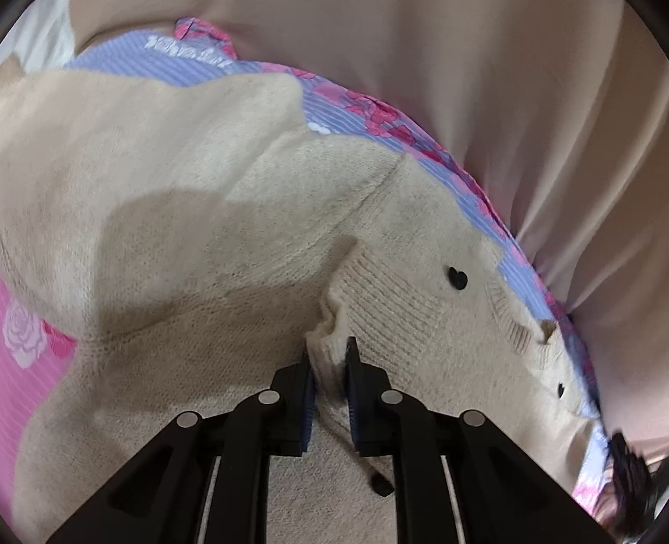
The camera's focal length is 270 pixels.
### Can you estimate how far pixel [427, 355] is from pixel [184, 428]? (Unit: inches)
5.0

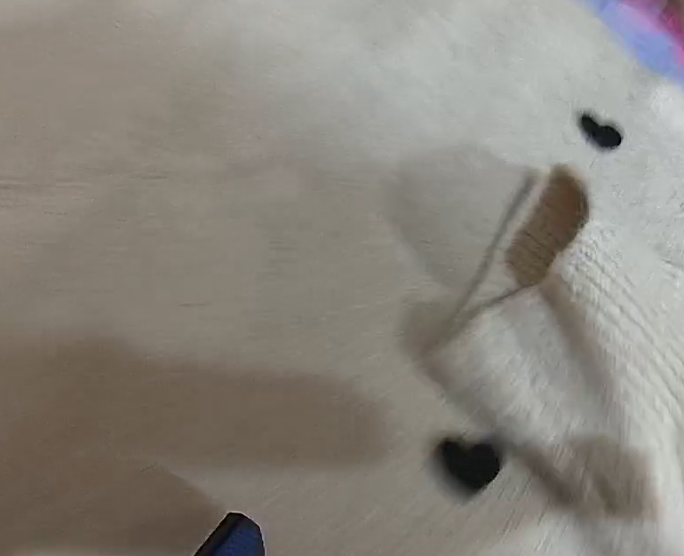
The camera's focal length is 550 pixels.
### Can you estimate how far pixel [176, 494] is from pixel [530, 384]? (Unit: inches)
4.0

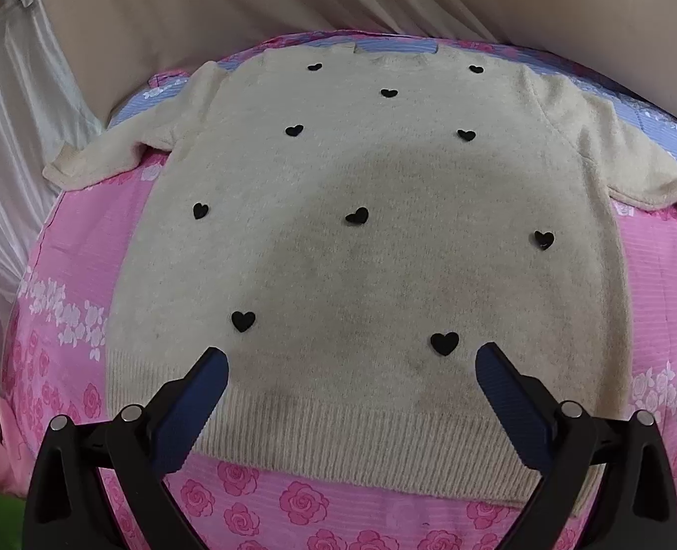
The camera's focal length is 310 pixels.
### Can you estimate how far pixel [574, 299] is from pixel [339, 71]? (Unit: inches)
14.5

